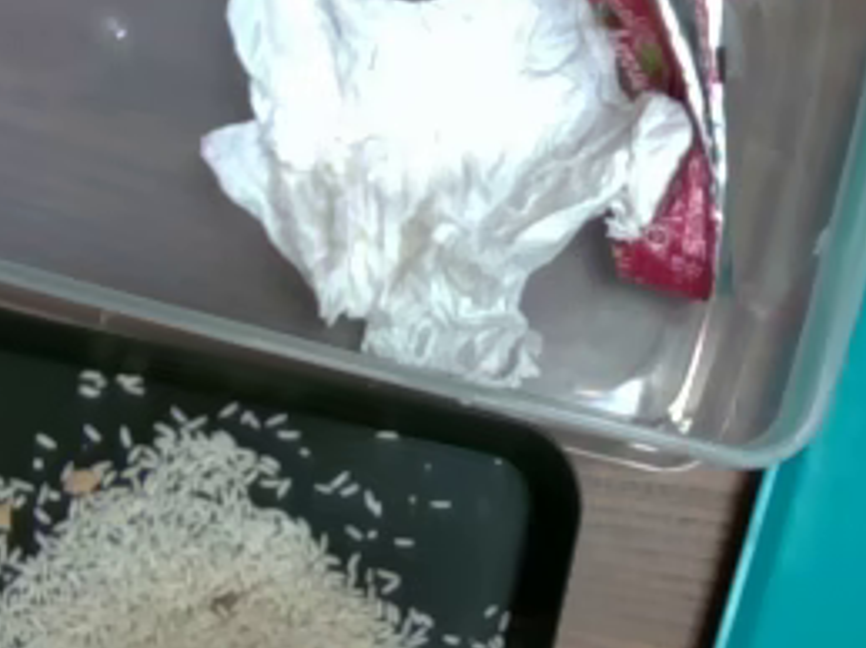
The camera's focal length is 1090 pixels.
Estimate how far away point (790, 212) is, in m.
0.37
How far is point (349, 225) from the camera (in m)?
0.32
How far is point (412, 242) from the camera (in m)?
0.33
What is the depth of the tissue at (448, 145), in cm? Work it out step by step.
True size ~ 12.4 cm
Edge pixels: (253, 96), (661, 199)
Size in the image = sqrt((661 - 253)**2 + (199 - 96)**2) = 421 px
Distance = focal length * true size / size in the image = 1090 * 12.4 / 421 = 32.1 cm
